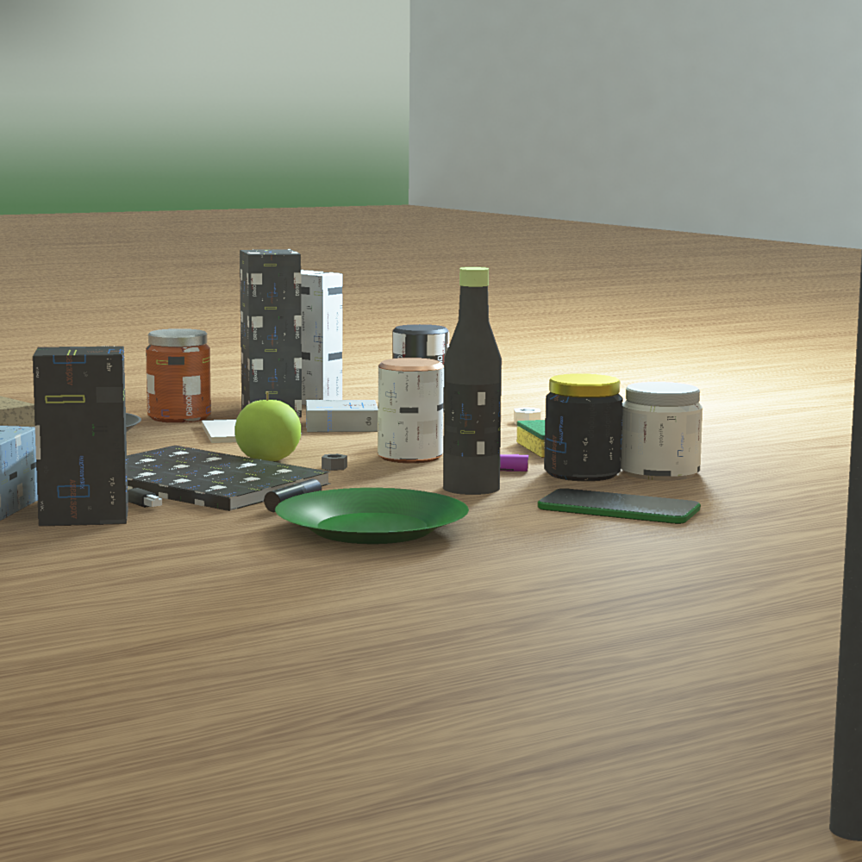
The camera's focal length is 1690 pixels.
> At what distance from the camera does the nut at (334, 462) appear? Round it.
6 feet.
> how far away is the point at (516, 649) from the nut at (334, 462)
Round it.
2 feet.
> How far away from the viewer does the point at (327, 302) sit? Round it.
7 feet.
